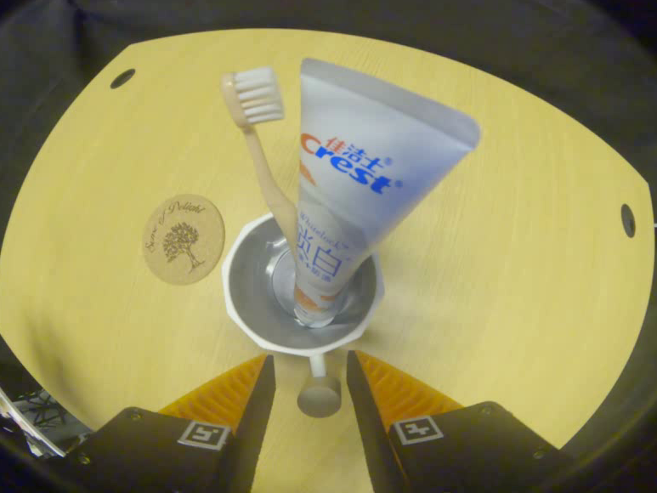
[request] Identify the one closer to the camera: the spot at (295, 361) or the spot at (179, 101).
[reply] The spot at (295, 361).
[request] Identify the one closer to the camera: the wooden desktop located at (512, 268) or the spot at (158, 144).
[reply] The wooden desktop located at (512, 268).
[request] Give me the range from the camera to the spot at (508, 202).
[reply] I'd estimate 232 millimeters.
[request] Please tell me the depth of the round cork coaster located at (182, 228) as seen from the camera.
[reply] The camera is 235 millimeters from the round cork coaster located at (182, 228).
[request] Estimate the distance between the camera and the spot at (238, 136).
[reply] Looks like 254 millimeters.
